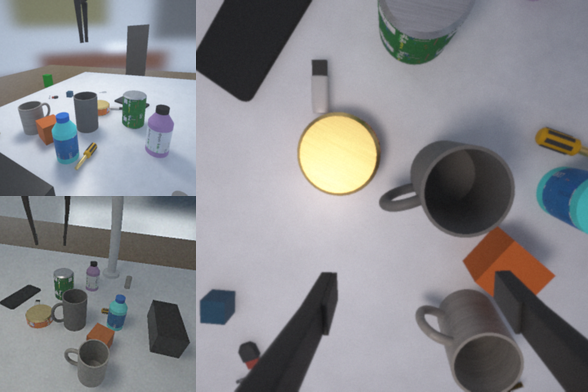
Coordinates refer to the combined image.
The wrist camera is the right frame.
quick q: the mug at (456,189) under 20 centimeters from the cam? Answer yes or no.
no
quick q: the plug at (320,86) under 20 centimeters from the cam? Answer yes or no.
no
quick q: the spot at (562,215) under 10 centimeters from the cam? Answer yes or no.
no
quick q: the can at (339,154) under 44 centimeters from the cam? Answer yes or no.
yes
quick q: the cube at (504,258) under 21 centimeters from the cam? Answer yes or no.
no
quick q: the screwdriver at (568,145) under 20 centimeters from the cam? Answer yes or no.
no
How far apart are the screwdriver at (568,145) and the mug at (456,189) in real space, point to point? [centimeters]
Roughly 12.3 centimeters.
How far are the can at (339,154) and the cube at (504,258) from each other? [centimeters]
Estimated: 19.6 centimeters.
